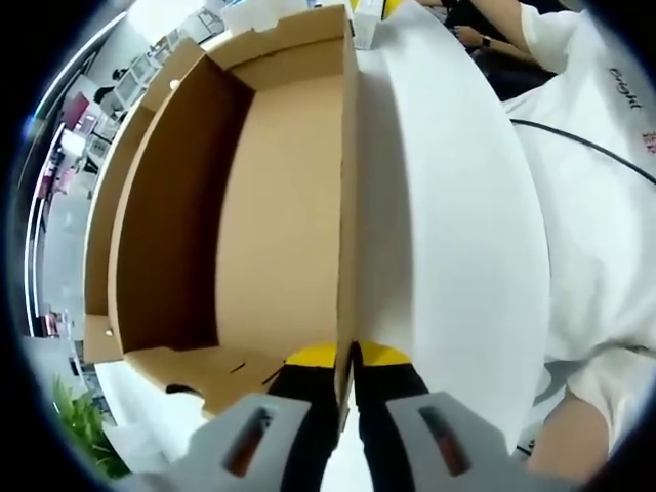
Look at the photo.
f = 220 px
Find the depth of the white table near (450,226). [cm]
around 14.3 cm
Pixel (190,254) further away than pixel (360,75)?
no
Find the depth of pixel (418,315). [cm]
around 13.9 cm
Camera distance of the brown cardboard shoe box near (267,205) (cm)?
around 16.9 cm
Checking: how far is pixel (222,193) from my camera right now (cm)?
around 18.1 cm
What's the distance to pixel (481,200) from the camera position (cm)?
around 14.1 cm
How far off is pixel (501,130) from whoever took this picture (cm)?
around 14.5 cm
